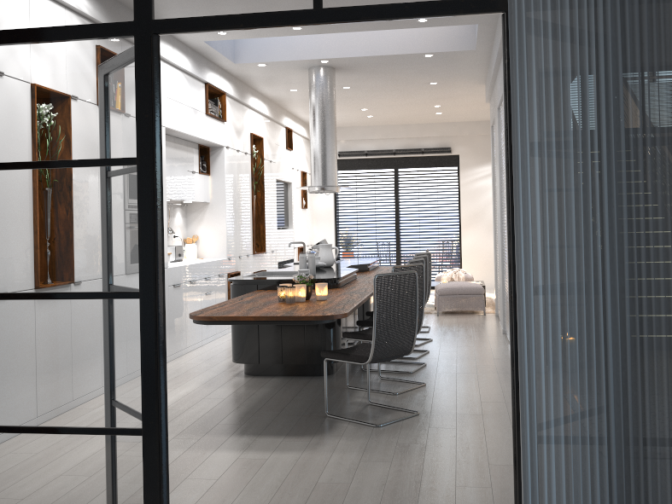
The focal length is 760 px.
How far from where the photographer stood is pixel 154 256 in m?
2.89

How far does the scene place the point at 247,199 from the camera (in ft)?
34.9

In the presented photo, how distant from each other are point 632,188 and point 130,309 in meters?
1.85

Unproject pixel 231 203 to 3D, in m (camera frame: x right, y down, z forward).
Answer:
(-1.37, -0.64, 9.92)

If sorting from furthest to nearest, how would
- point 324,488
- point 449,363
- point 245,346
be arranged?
point 449,363
point 245,346
point 324,488

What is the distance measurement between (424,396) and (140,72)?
3.83 m

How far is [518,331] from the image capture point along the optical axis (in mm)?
2454

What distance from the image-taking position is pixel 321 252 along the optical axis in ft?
27.5

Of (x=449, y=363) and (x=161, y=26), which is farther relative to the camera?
(x=449, y=363)

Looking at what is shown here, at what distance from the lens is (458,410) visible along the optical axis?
5467 millimetres

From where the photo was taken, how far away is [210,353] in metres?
8.19

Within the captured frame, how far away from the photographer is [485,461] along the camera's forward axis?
169 inches

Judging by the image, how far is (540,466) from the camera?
2454 mm

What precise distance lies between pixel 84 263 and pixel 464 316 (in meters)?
8.39

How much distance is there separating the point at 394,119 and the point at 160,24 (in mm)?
11854

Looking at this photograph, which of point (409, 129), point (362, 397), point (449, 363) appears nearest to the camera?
point (362, 397)

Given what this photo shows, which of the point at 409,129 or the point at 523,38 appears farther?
the point at 409,129

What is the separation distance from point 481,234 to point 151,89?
1268 cm

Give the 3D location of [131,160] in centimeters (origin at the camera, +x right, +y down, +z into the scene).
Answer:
(-78, -35, 289)

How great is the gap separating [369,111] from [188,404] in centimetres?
844

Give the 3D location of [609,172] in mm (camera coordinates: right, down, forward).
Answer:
(866, -252, 2384)

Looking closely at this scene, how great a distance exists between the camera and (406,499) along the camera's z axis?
3759 millimetres

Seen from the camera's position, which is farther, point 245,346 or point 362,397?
point 245,346
